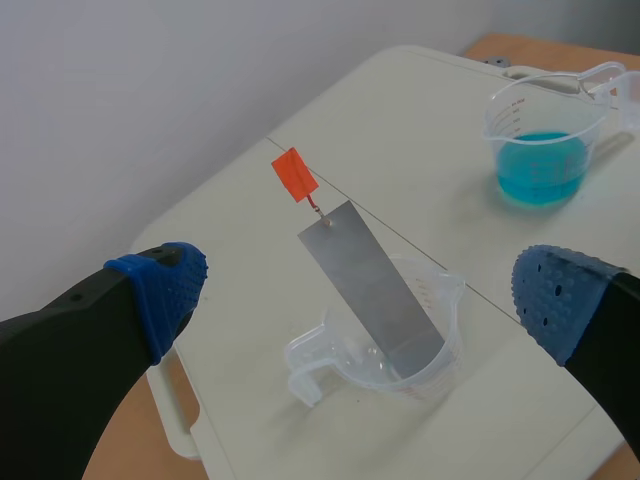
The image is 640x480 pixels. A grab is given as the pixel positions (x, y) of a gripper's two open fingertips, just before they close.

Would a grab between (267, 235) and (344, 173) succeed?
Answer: No

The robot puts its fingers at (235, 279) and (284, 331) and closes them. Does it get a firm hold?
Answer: No

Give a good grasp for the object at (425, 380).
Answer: [[276, 208], [375, 222]]

